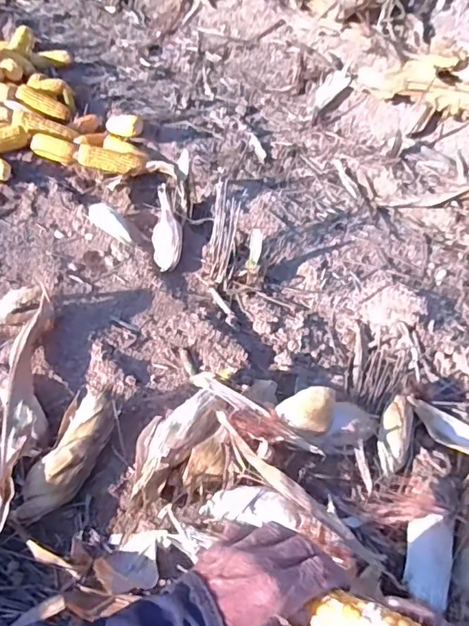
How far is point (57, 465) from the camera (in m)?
0.834
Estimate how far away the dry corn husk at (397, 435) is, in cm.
89.6
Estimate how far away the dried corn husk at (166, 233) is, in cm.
122.8
